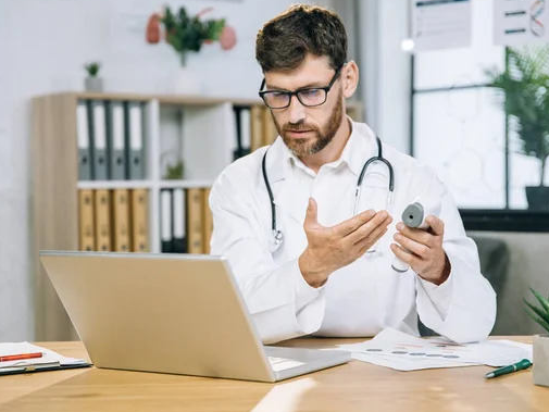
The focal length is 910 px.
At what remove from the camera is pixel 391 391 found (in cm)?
141

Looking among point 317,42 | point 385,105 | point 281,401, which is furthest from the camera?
point 385,105

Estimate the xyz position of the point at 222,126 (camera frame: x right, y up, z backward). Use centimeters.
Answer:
(-23, 35, -399)

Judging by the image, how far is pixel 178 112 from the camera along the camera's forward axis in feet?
13.8

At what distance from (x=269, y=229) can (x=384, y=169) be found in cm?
33

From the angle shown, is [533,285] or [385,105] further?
[385,105]

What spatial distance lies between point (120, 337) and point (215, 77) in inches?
113

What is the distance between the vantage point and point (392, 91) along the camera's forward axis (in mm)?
4506

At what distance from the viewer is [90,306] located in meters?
1.53

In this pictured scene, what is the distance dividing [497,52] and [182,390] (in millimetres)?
3099

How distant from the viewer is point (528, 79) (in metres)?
3.77

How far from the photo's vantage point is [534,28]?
12.8 feet

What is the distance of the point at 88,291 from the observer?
1.51 metres

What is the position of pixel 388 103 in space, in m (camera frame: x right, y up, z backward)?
(0.57, 0.51, -4.49)

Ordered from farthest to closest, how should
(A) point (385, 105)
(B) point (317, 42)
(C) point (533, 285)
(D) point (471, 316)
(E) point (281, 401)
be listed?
(A) point (385, 105) > (C) point (533, 285) > (B) point (317, 42) > (D) point (471, 316) > (E) point (281, 401)

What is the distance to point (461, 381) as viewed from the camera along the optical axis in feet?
4.84

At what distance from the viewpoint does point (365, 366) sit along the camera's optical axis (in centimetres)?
159

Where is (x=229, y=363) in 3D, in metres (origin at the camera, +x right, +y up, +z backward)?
(-0.07, -0.26, -1.47)

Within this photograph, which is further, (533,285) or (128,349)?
(533,285)

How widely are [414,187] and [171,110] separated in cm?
209

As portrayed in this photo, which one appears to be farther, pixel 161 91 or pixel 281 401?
pixel 161 91

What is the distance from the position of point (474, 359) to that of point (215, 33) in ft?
8.82

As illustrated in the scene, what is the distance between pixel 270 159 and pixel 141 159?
5.27 feet
